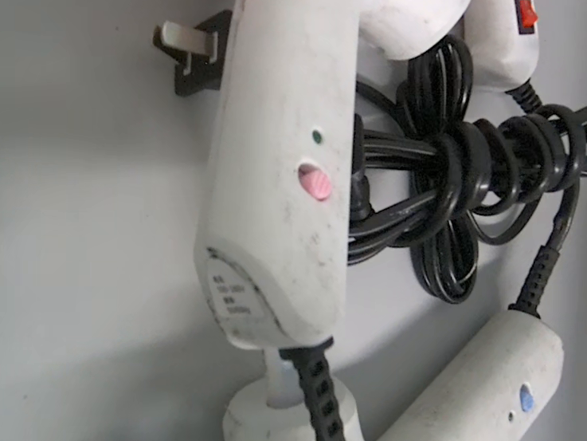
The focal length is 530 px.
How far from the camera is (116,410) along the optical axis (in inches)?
6.11

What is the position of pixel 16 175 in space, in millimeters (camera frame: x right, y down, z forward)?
(-74, -11, 136)

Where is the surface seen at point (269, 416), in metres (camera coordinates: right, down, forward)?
(-0.007, 0.050, 0.152)

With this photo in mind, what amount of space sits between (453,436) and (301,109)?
0.126 metres

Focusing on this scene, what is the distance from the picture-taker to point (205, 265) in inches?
4.51

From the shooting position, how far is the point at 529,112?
0.706 feet

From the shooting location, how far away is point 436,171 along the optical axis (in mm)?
182

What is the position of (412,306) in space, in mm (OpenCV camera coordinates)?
(45, 30, 216)

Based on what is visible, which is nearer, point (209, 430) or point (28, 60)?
point (28, 60)

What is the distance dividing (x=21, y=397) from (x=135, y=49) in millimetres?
96

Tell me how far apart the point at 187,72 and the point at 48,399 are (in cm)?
9.4

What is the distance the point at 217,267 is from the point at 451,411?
0.119 meters

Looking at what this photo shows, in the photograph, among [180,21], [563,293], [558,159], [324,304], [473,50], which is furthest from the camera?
[563,293]

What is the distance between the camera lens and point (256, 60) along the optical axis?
0.124 metres

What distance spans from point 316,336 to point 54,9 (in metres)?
0.107

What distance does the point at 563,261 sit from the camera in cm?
25.7

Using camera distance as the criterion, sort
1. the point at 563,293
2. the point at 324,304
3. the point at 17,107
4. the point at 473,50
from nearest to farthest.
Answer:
the point at 324,304, the point at 17,107, the point at 473,50, the point at 563,293

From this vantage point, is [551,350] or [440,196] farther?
[551,350]

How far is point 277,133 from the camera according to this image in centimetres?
11.8

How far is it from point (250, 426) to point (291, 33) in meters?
0.099

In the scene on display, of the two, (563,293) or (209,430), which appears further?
(563,293)

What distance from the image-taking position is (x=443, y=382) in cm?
20.6

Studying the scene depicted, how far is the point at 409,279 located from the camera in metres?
0.215
